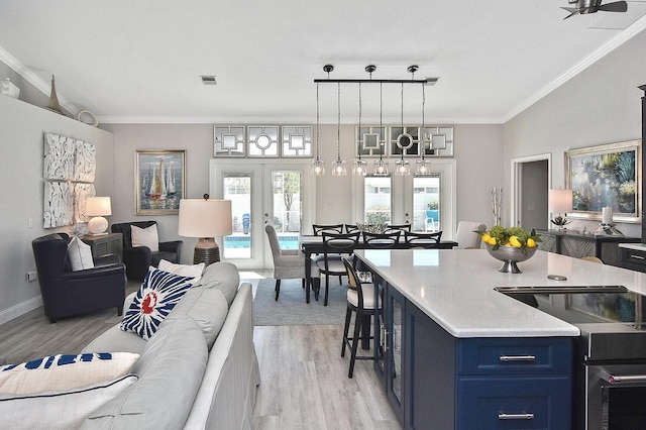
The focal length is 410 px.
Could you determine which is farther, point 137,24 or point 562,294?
point 137,24

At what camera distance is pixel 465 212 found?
25.1ft

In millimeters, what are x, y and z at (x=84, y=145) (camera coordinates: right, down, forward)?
(-3583, -1038, 6098)

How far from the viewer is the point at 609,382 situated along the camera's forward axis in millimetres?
1410

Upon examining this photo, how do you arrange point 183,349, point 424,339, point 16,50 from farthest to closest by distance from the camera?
1. point 16,50
2. point 424,339
3. point 183,349

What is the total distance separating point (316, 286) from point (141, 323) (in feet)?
10.2

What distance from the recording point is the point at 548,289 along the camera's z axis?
83.5 inches

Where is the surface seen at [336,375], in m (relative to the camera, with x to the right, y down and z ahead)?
(0.10, 1.21, 3.06)

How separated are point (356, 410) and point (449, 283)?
1.03 m

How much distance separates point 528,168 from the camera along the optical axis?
24.4 ft

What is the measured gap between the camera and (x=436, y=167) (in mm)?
7633

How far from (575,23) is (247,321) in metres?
4.72

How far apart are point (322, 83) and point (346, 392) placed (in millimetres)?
4423

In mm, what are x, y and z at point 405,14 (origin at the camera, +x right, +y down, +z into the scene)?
(835, -2033, 4121)

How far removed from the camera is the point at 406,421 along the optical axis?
211 centimetres

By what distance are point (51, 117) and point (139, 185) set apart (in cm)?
211

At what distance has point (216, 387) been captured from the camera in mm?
1238

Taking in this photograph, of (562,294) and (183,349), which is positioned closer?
(183,349)

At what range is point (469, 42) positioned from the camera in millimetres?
4742

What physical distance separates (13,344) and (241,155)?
14.9 ft

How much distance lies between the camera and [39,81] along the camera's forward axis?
5.60 m

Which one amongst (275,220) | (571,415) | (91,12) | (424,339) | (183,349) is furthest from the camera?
(275,220)

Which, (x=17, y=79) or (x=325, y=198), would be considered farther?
(x=325, y=198)
